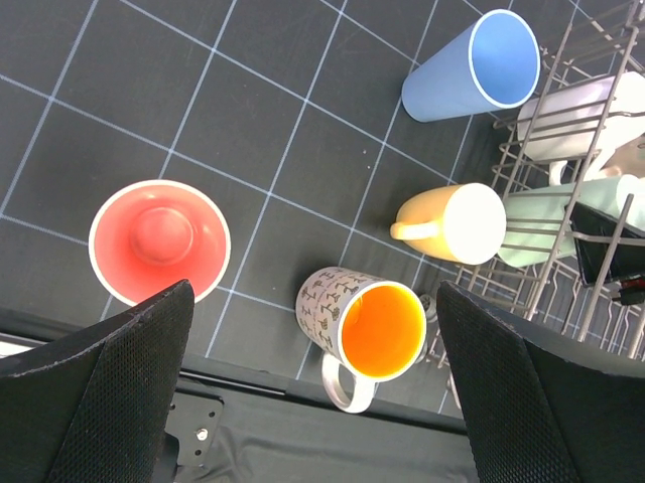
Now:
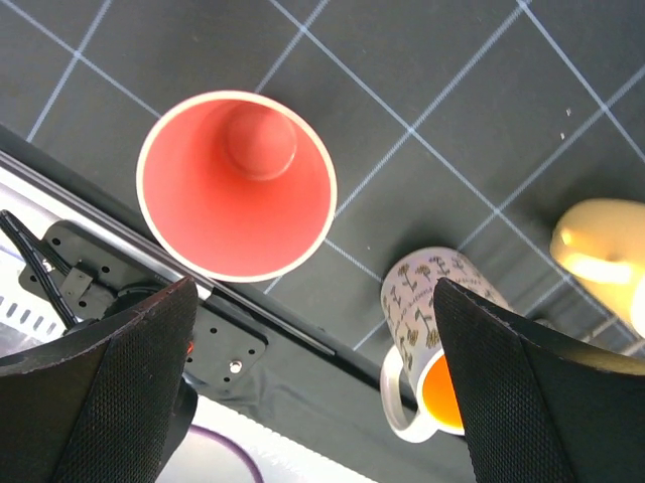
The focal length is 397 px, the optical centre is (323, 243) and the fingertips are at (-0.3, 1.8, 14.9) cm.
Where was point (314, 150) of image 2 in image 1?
[210, 216]
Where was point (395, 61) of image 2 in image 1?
[241, 153]
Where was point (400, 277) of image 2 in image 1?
[304, 297]
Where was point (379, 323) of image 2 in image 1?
[307, 347]
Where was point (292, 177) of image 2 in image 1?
[197, 249]
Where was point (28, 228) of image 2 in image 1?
out of view
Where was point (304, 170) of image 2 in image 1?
[205, 239]
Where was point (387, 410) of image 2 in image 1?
[336, 402]
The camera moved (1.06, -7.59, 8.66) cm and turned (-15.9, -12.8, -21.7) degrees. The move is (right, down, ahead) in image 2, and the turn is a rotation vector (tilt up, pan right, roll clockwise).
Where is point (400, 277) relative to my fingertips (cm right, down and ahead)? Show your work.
In image 1: (304, 297)
Lens distortion: small
Without the rotation = (304, 297) rotated by (15.9, 12.8, 21.7) degrees = (394, 194)
Shift in y = 194 − 277 = -83 px
Pixels from centre = 194 − 243 = -49 px
Depth = (focal length × move down − pixels from centre × move ahead) ÷ shift = (397 × (-7.59) − (-49) × 8.66) ÷ (-83) = (-3013.23 − (-424.34)) ÷ (-83) = -2588.89 ÷ (-83) = 31.2 cm
Right of the camera = (x − centre x) × depth ÷ focal length = (400 − 323) × 31.2 ÷ 397 = 6.1 cm
Down from the camera = (y − centre y) × depth ÷ focal length = (277 − 243) × 31.2 ÷ 397 = 2.7 cm
Offset = (right, down, depth) − fingertips = (6.1, 2.7, 31.2) − (-0.3, 1.8, 14.9) = (6.4, 0.9, 16.3) cm
Between the fingers? no
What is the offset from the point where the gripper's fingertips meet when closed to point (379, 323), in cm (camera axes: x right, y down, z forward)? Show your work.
In image 1: (307, 347)
Lens distortion: small
Without the rotation = (307, 347) rotated by (15.9, 12.8, 21.7) degrees = (378, 241)
Shift in y = 241 − 323 = -82 px
Pixels from centre = 241 − 243 = -2 px
Depth = (focal length × move down − pixels from centre × move ahead) ÷ shift = (397 × (-7.59) − (-2) × 8.66) ÷ (-82) = (-3013.23 − (-17.32)) ÷ (-82) = -2995.91 ÷ (-82) = 36.5 cm
Right of the camera = (x − centre x) × depth ÷ focal length = (379 − 323) × 36.5 ÷ 397 = 5.1 cm
Down from the camera = (y − centre y) × depth ÷ focal length = (323 − 243) × 36.5 ÷ 397 = 7.4 cm
Offset = (right, down, depth) − fingertips = (5.1, 7.4, 36.5) − (-0.3, 1.8, 14.9) = (5.4, 5.6, 21.6) cm
Between the fingers? no
